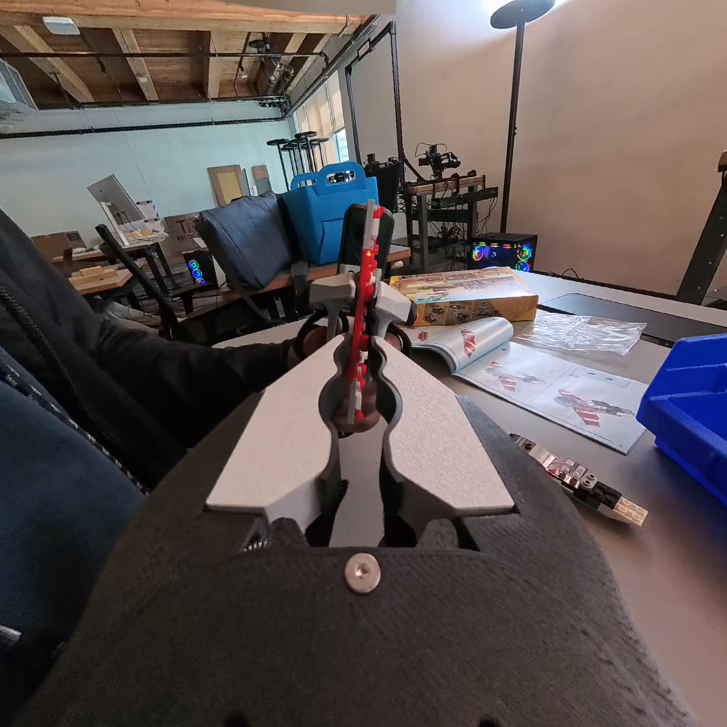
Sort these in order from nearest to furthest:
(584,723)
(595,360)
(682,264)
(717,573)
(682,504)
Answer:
(584,723) → (717,573) → (682,504) → (595,360) → (682,264)

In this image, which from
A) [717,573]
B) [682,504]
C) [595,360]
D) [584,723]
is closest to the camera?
[584,723]

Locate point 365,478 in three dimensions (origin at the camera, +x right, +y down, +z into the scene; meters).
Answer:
(0.002, 0.109, 0.291)

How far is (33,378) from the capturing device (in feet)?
0.500

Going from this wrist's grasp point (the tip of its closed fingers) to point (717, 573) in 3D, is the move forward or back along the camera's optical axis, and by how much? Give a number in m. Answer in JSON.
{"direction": "forward", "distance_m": 0.040}

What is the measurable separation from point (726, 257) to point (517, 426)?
8.484ft

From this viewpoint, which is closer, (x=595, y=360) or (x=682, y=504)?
(x=682, y=504)

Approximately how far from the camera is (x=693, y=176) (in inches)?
73.20

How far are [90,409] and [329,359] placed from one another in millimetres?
176

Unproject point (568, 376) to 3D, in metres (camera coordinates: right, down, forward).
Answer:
(0.257, 0.016, 0.383)

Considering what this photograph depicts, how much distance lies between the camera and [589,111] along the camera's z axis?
2203 millimetres

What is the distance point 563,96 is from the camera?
2312mm

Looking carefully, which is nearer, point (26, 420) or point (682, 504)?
point (26, 420)

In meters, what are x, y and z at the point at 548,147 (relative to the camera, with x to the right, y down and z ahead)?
(1.531, -1.781, 2.519)

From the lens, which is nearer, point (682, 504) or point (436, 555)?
point (436, 555)

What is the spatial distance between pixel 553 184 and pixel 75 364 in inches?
132.21

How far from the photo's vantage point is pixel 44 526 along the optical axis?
0.420 ft

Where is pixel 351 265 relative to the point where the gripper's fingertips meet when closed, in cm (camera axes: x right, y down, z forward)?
(-1.0, -7.6, 13.0)

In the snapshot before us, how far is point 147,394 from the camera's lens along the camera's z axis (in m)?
0.280

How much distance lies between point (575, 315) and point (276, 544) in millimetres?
599

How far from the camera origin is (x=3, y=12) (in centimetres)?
278.3

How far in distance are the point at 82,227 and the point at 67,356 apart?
6909 mm

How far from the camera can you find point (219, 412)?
0.300 meters

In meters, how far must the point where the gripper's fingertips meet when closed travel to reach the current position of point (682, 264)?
2.913

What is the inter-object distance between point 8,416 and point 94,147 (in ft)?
23.622

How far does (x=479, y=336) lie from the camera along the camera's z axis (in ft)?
1.433

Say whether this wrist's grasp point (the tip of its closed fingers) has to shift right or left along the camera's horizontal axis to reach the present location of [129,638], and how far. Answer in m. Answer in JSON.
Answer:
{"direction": "left", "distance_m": 0.032}
